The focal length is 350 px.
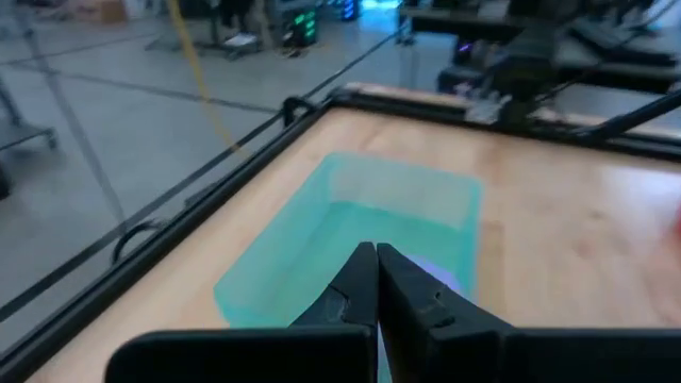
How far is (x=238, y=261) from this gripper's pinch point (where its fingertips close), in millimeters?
216

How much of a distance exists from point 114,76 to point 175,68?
613 millimetres

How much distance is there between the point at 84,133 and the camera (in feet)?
8.269

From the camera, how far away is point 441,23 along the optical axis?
1.005 metres

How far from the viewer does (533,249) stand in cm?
39.2

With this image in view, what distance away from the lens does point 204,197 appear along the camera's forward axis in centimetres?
43.4

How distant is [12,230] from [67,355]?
1956mm

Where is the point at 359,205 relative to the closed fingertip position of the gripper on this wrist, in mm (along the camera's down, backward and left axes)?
(-5, -340, -10)

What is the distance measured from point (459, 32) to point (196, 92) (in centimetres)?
294.3

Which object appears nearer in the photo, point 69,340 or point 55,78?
point 69,340

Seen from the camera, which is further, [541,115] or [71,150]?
[71,150]

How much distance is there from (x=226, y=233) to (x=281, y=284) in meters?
0.107

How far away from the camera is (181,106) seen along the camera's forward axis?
9.768 ft

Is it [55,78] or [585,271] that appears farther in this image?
[55,78]

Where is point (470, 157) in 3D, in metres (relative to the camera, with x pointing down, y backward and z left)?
(-0.062, -0.569, -0.211)

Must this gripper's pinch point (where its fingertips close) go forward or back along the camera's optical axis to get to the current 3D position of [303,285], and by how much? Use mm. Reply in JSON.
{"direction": "forward", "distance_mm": 234}

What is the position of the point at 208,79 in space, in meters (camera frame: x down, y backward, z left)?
(-1.232, -3.636, 1.435)

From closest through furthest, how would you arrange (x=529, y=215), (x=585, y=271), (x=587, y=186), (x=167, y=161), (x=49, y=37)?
1. (x=585, y=271)
2. (x=529, y=215)
3. (x=587, y=186)
4. (x=167, y=161)
5. (x=49, y=37)

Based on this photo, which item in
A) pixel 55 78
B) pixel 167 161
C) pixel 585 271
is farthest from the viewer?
pixel 55 78

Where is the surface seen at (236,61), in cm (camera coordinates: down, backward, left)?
(-166.6, -425.7, 132.2)

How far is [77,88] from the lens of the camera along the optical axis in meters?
3.294

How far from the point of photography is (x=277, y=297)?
330 mm

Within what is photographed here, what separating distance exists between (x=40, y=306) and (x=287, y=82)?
9.421 feet

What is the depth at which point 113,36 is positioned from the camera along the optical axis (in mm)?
4915

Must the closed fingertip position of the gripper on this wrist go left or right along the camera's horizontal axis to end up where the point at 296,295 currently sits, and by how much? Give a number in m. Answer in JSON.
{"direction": "left", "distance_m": 0.056}

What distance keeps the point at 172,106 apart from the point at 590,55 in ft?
9.828

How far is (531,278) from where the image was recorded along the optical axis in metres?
0.357
